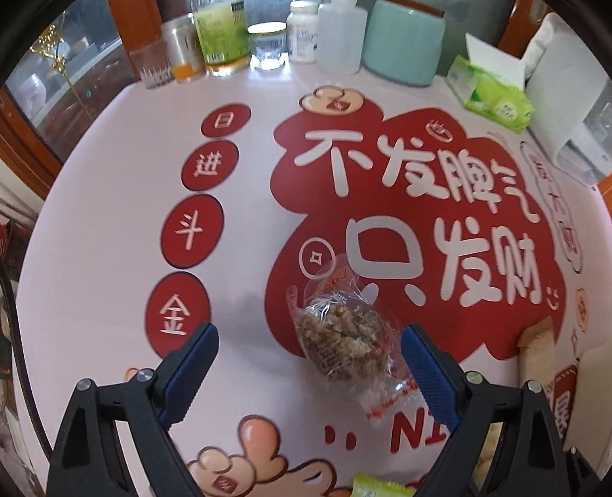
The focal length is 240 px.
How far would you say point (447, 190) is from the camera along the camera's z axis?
19.0cm

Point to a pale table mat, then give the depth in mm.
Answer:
[109,229], 172 mm

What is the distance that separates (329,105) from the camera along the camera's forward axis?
23.4cm

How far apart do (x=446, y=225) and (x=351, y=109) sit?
0.521 feet

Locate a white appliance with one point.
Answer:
(577,110)

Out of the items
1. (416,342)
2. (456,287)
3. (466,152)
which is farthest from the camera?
(466,152)

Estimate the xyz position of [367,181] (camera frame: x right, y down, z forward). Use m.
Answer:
(0.050, -0.055, 0.190)

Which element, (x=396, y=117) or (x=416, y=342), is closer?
(x=416, y=342)

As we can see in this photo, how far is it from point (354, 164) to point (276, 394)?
18.5cm

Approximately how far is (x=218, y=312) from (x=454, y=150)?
27.2 centimetres

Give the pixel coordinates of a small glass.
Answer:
(268,47)

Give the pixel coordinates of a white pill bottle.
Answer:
(304, 31)

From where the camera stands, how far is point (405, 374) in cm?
13.1

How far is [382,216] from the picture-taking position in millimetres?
176

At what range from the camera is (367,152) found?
0.668ft

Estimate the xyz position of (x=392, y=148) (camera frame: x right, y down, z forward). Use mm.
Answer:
(82, -95, 207)

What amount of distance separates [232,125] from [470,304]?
0.881 feet

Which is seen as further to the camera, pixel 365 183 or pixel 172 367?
pixel 365 183

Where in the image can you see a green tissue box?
(494, 94)

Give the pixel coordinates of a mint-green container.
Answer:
(403,43)

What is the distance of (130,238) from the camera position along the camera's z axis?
168 millimetres

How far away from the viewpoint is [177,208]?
179mm

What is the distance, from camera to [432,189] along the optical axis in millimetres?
189
